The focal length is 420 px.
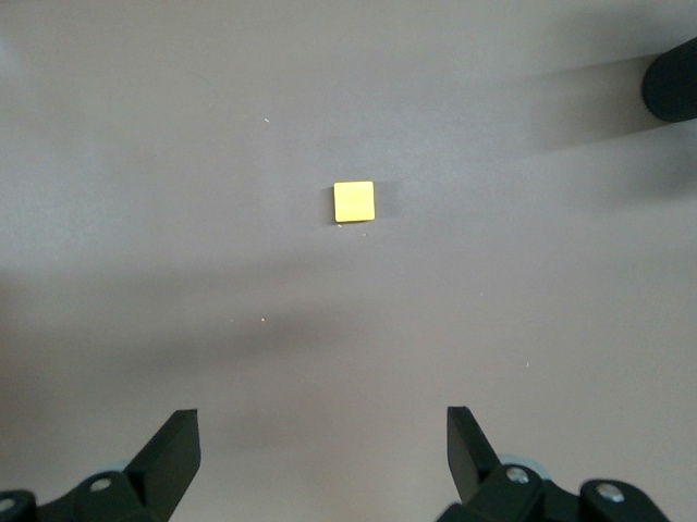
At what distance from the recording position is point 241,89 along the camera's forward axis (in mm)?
559

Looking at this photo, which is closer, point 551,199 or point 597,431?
point 551,199

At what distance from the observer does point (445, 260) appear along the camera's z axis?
59.3 cm

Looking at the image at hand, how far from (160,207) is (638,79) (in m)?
0.671

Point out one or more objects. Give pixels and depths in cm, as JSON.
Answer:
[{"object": "block", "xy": [355, 201], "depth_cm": 53.8}]

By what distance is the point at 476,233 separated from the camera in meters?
0.589

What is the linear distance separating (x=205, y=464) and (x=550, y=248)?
596 millimetres

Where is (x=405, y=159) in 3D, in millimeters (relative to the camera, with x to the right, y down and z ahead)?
(74, -141, 575)

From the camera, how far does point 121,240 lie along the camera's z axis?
0.582m

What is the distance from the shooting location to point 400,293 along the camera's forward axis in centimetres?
59.8

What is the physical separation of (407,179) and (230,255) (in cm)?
26.7

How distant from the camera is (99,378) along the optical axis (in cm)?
60.7

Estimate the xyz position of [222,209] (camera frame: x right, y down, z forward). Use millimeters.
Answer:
(-177, -74, 579)

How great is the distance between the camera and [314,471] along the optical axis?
2.068 ft

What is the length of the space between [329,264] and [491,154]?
269 millimetres

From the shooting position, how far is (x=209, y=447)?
2.042ft

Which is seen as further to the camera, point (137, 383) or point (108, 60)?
point (137, 383)
